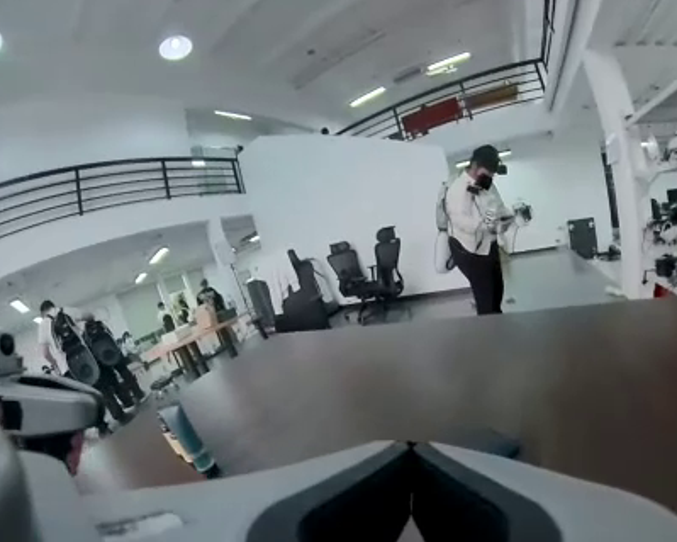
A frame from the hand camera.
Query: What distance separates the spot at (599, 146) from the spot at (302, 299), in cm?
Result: They're about 575.1 cm apart.
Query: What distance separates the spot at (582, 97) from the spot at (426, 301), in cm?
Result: They're about 360.8 cm apart.
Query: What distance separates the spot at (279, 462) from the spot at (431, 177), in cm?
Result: They're about 354.1 cm apart.
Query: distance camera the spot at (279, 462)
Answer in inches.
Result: 10.3 in or so.
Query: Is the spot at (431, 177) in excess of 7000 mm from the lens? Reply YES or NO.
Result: NO.
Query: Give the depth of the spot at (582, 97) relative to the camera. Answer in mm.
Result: 2123 mm from the camera.
